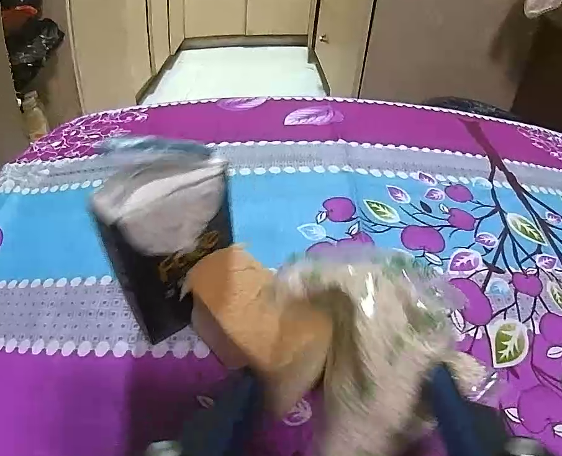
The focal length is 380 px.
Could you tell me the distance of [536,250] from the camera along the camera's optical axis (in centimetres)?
18.3

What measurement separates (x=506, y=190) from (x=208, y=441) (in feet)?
0.783

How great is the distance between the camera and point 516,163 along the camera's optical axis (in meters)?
0.256

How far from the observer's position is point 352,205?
0.203 m

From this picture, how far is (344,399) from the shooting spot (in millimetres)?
101

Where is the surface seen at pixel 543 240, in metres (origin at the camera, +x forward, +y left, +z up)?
(0.190, -0.156, -0.003)

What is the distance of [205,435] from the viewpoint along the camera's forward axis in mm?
77

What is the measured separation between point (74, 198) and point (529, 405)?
0.263 m

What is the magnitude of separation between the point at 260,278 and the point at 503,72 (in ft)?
3.857

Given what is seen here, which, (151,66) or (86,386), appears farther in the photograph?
(151,66)

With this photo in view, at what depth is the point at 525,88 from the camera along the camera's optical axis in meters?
0.952

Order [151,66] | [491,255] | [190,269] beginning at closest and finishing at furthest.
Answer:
[190,269] → [491,255] → [151,66]

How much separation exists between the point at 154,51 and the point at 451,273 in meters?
1.886

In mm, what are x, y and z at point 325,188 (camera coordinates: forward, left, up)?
(213, -24, 22)

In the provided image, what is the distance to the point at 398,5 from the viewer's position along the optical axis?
0.845 meters

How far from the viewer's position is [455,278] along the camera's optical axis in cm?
16.5

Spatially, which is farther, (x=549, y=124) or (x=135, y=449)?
(x=549, y=124)

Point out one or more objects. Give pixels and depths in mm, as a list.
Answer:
- flowered tablecloth (31, 371): 128 mm
